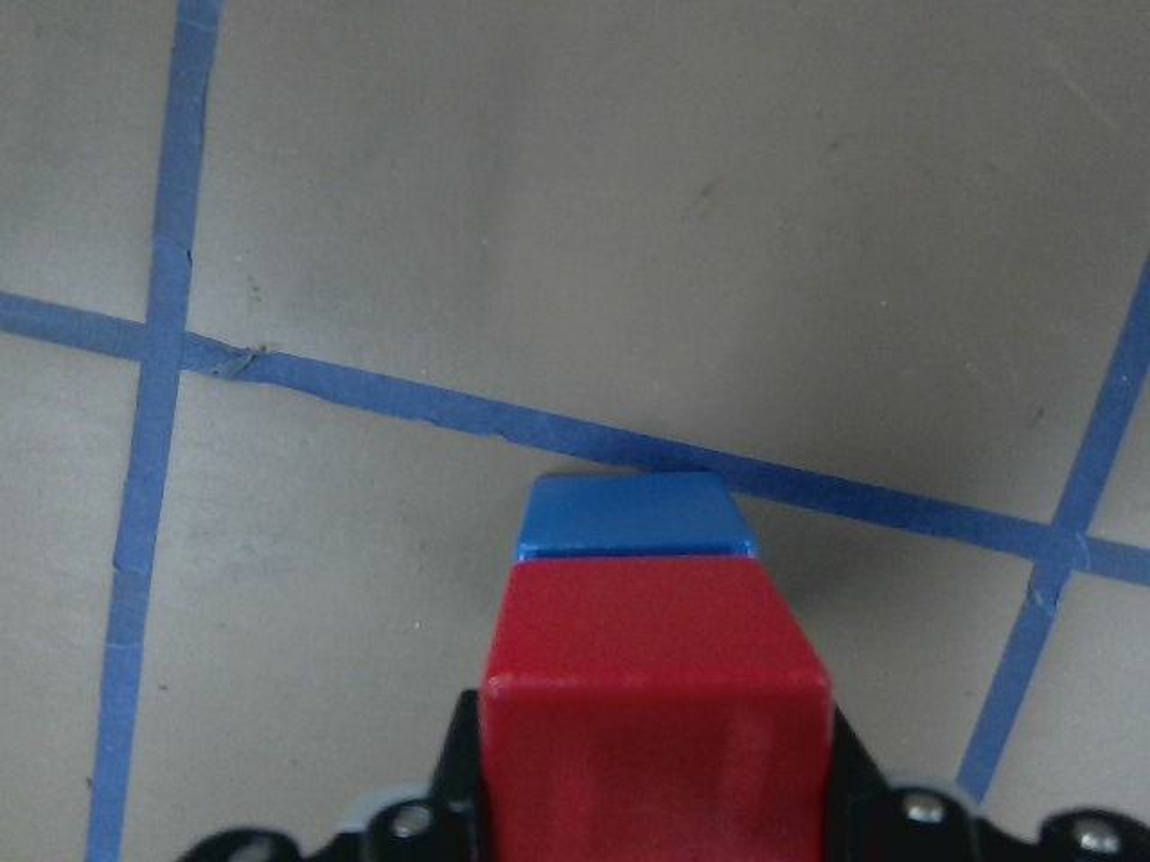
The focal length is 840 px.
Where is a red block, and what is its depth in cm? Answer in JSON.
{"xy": [654, 690], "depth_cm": 12.4}
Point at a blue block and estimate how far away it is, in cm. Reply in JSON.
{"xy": [633, 518], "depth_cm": 18.0}
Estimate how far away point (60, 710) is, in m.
0.232
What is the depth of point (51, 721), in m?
0.232
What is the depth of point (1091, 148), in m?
0.196
